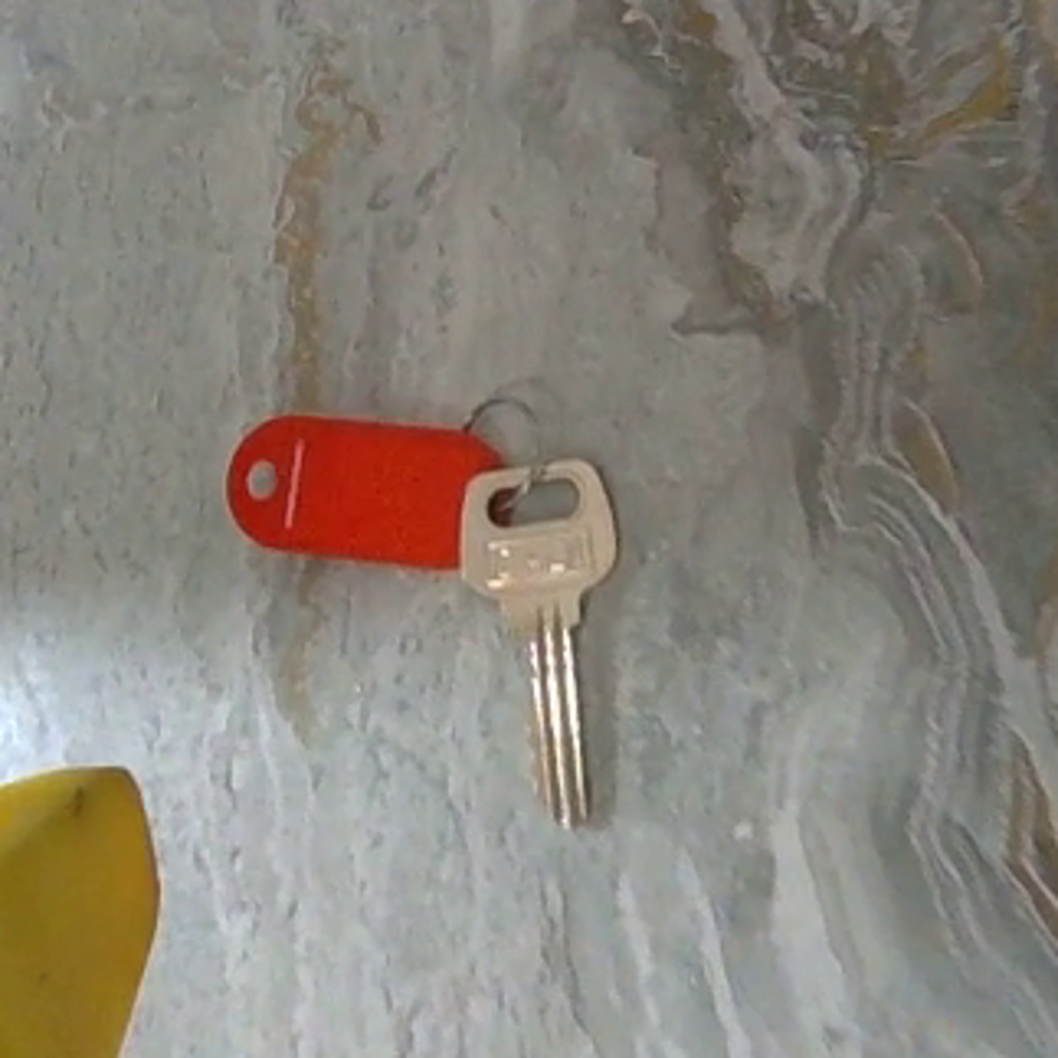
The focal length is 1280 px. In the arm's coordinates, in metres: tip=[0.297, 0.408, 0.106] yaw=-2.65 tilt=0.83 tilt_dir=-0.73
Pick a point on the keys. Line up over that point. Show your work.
Keys: at (414, 502)
Going straight down, the gripper lands at: (886, 798)
Error right in the image ≈ -0.070 m
Error up in the image ≈ 0.044 m
Image right, in the arm's axes = (cos(yaw), sin(yaw)) = (cos(-2.65), sin(-2.65)) = (-0.882, -0.472)
Image up, in the arm's axes = (-sin(yaw), cos(yaw)) = (0.472, -0.882)
Move = error right × image right + error up × image up = -0.070 × (-0.882, -0.472) + 0.044 × (0.472, -0.882) = (0.083, -0.006) m
Goal = tip + move = (0.297, 0.408) + (0.083, -0.006) = (0.380, 0.402) m
Length of the move = √(0.083² + (-0.006)²) = 0.083 m
Lined up before moving (within 0.02 m)? 0.083 ≥ 0.02, so no
